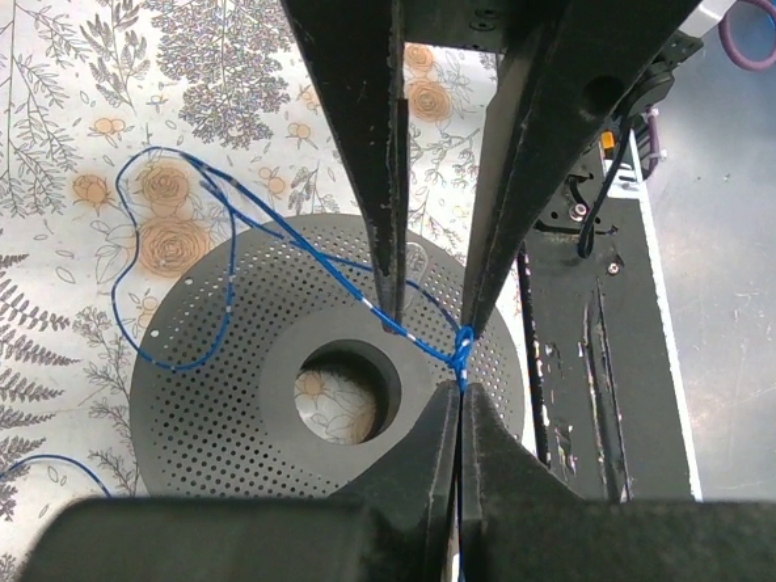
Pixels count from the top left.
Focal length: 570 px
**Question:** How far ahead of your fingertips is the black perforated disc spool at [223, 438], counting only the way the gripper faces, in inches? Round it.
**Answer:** 2in

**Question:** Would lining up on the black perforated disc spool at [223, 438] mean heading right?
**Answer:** No

